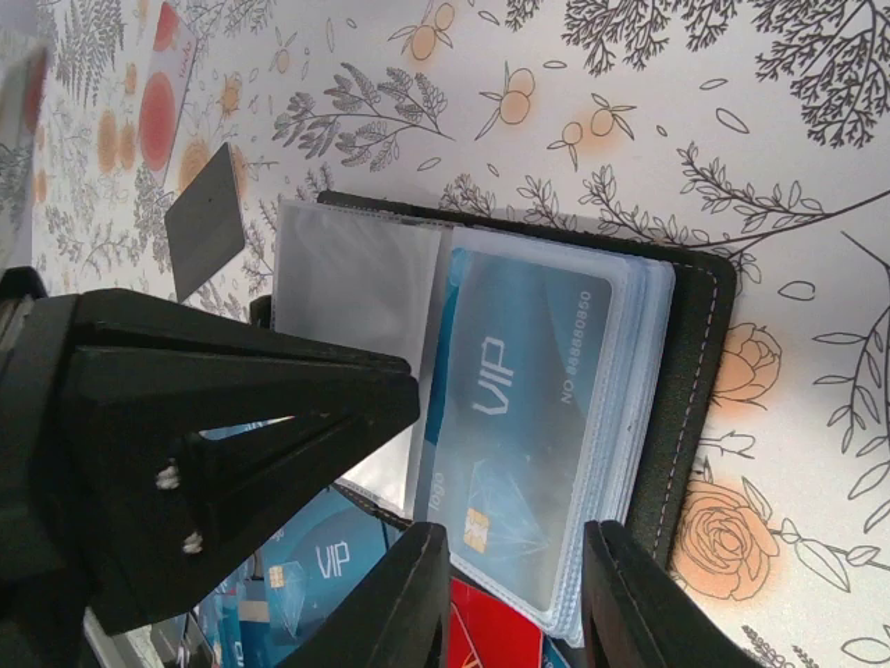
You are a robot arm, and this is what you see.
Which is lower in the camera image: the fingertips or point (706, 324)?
the fingertips
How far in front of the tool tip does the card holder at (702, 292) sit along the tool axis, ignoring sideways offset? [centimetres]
around 5.0cm
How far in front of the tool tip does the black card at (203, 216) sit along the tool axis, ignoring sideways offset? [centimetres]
around 22.1cm
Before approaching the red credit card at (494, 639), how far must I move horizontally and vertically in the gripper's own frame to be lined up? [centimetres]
left 0.8cm, down 7.6cm
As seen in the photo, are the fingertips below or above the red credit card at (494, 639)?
above
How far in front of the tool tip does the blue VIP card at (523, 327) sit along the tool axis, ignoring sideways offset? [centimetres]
around 6.7cm
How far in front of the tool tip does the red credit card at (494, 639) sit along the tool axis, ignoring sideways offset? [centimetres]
around 4.3cm
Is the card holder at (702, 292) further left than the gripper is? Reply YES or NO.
NO
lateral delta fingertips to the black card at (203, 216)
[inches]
left 6.4in
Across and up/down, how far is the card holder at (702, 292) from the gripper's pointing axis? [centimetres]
right 3.8cm, up 2.6cm
